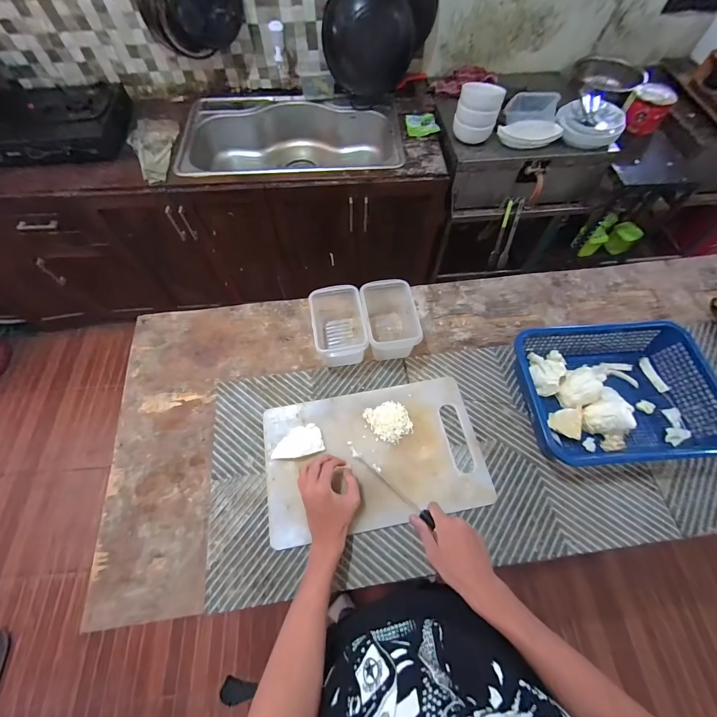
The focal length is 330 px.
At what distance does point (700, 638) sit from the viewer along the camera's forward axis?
1.272 meters

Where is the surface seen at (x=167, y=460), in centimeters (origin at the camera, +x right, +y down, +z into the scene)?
(-36.4, 19.5, 62.5)

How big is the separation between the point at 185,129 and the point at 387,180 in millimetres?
815

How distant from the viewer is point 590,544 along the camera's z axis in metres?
0.555

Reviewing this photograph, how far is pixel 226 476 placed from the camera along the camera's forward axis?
0.610 metres

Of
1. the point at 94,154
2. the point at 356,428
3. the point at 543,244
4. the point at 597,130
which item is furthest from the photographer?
the point at 543,244

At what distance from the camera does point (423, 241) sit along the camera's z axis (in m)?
1.400

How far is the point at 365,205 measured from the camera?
4.027 ft

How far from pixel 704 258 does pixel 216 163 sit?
5.616ft

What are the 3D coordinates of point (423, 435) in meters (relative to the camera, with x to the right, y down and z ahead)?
(0.126, 0.149, 0.635)

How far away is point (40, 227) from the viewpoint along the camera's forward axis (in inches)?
48.48

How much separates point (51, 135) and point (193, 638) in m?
1.922

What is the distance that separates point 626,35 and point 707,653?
2.364 m

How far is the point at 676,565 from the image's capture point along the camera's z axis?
136.7cm

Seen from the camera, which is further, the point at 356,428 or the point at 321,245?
the point at 321,245

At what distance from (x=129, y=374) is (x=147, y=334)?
3.82 inches

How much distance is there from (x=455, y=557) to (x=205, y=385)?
22.27 inches

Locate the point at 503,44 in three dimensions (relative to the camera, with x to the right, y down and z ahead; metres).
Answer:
(0.570, -1.234, 1.295)

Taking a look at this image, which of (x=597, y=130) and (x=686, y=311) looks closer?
(x=686, y=311)

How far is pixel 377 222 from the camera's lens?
1.300 m

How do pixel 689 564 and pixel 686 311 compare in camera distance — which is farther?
pixel 689 564

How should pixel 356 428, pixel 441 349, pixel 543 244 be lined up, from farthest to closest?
pixel 543 244
pixel 441 349
pixel 356 428

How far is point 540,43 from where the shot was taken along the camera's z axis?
1284mm
